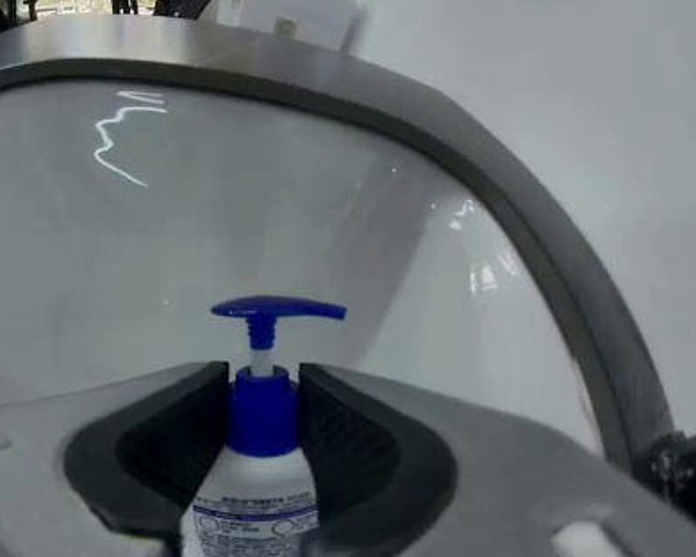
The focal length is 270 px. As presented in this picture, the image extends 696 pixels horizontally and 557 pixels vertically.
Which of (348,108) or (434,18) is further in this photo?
(434,18)

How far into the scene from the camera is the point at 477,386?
12.8cm

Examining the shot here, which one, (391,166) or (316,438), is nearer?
(316,438)

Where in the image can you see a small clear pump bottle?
(248, 497)

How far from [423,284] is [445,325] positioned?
0.026 m

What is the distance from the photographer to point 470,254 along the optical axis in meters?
0.144

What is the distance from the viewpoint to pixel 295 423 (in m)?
0.103

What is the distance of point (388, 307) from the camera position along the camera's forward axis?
0.550 ft

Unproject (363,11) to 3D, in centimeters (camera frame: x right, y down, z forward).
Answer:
(8.6, -63.1, 48.3)

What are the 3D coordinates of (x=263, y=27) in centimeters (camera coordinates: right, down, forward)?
(-16.5, -60.8, 46.4)

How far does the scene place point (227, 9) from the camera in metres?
0.761

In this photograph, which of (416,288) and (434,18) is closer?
(416,288)

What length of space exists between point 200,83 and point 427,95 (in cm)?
22.0

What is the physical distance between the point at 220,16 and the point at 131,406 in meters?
1.493

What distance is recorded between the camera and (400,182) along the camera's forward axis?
155mm

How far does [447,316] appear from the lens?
0.147 metres

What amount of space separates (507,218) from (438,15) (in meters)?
0.384

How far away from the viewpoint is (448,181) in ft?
0.503
